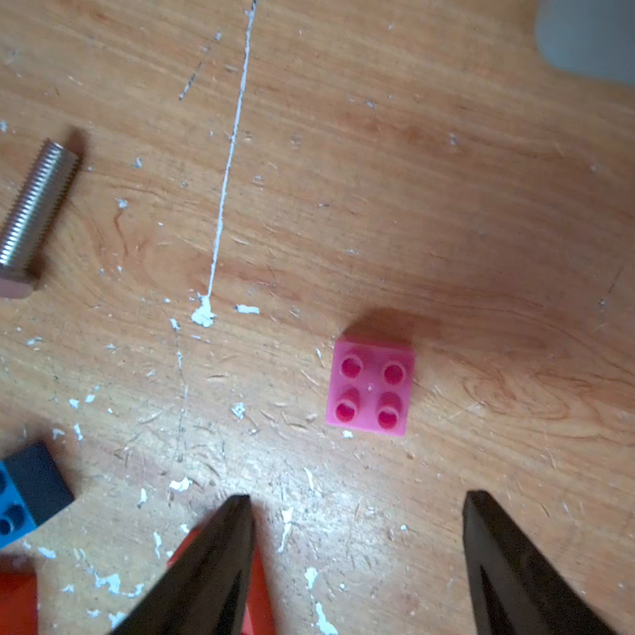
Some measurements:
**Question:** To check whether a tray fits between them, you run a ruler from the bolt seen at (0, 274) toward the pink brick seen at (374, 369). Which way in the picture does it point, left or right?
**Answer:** right

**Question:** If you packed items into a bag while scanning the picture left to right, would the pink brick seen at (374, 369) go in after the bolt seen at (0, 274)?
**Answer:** yes

